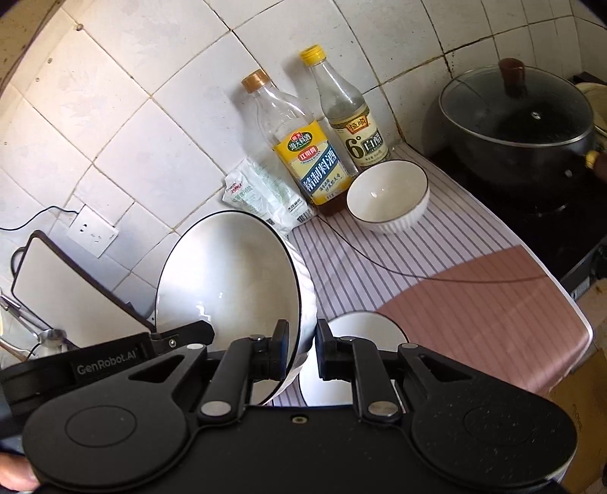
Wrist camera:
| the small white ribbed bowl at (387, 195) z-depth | 389 millimetres |
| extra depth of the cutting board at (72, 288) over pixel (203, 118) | 89 millimetres |
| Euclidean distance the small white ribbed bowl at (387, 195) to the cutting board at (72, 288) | 630 millimetres |
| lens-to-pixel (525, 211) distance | 297 millimetres |
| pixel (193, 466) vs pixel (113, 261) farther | Pixel (113, 261) |
